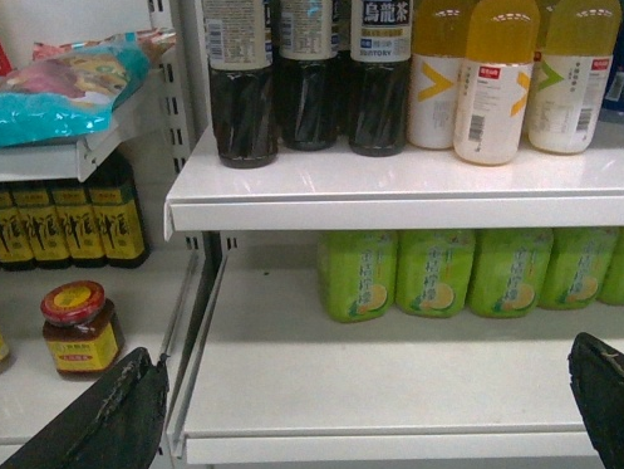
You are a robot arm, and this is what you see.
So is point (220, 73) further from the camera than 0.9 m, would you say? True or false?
false
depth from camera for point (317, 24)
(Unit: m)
around 0.524 m
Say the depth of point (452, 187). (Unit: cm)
around 49.3 cm
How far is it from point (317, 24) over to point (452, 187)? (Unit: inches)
around 8.6 in
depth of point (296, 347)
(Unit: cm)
around 68.8 cm
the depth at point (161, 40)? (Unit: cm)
around 72.0 cm
